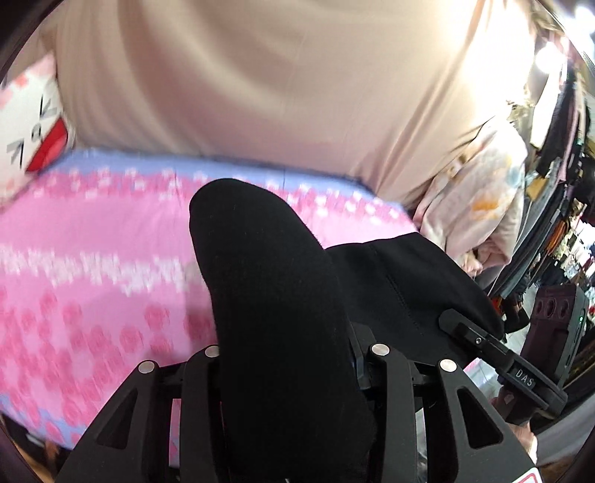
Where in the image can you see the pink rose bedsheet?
(93, 297)

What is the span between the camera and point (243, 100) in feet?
1.37

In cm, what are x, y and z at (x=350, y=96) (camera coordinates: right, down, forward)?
(12.6, -37.2, 45.6)

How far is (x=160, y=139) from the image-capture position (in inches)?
18.91

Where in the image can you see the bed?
[93, 268]

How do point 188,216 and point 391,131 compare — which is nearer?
point 188,216

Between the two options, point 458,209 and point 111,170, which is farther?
point 458,209

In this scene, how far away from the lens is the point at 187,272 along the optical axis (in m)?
0.32

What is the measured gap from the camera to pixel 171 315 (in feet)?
0.86

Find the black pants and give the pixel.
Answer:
[271, 297]

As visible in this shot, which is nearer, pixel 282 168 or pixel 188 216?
pixel 188 216

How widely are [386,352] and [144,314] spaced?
29.6 cm

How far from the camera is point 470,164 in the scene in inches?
22.54

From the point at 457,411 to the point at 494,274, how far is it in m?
1.02

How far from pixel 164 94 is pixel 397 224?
0.76 metres

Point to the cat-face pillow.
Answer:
(26,141)

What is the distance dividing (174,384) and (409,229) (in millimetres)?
781

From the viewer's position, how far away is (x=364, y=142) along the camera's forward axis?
0.59 m

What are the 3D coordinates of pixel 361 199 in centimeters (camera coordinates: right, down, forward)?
(20.5, -16.6, 72.8)

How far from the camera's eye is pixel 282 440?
44mm

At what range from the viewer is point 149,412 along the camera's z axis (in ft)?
0.14
